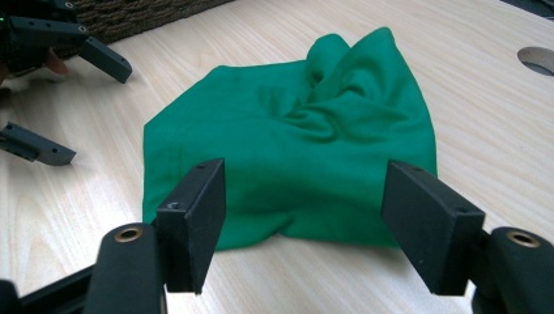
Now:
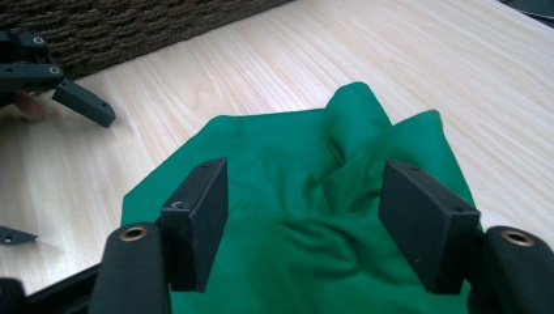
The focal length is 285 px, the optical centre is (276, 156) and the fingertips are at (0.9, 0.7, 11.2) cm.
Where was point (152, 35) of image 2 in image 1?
[157, 12]
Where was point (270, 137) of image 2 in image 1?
[263, 81]
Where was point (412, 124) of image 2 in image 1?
[370, 38]
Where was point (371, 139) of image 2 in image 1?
[342, 58]
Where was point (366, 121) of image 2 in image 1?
[338, 51]
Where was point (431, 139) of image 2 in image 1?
[385, 44]
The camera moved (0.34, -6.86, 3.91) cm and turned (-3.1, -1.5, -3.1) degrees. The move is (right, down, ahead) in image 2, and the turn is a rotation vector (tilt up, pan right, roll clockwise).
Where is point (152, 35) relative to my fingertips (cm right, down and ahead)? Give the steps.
Match in image 1: (157, 12)
Lens distortion: small
With the camera's turn undone = (157, 12) rotated by (3.1, 1.5, 3.1) degrees = (171, -13)
Parallax in y = -13 − 35 = -48 px
Pixels from centre = -13 − 156 = -169 px
Depth = (focal length × move down − pixels from centre × move ahead) / parallax = (285 × (-6.86) − (-169) × 3.91) / (-48) = (-1955.1 − (-660.79)) / (-48) = -1294.31 / (-48) = 27.0 cm
Right of the camera = (x − centre x) × depth / focal length = (152 − 276) × 27.0 / 285 = -11.7 cm
Down from the camera = (y − centre y) × depth / focal length = (35 − 156) × 27.0 / 285 = -11.5 cm
From the fingertips = (right, down, depth) − fingertips = (-11.7, -11.5, 27.0) − (0.9, 0.7, 11.2) = (-12.6, -12.2, 15.8) cm
Between the fingers? no
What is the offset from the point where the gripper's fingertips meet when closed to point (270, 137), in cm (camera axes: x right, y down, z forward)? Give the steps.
Match in image 1: (263, 81)
Lens distortion: small
With the camera's turn undone = (263, 81) rotated by (3.1, 1.5, 3.1) degrees = (275, 64)
Parallax in y = 64 − 137 = -73 px
Pixels from centre = 64 − 156 = -92 px
Depth = (focal length × move down − pixels from centre × move ahead) / parallax = (285 × (-6.86) − (-92) × 3.91) / (-73) = (-1955.1 − (-359.72)) / (-73) = -1595.38 / (-73) = 21.9 cm
Right of the camera = (x − centre x) × depth / focal length = (270 − 276) × 21.9 / 285 = -0.5 cm
Down from the camera = (y − centre y) × depth / focal length = (137 − 156) × 21.9 / 285 = -1.5 cm
From the fingertips = (right, down, depth) − fingertips = (-0.5, -1.5, 21.9) − (0.9, 0.7, 11.2) = (-1.4, -2.2, 10.7) cm
Between the fingers? no
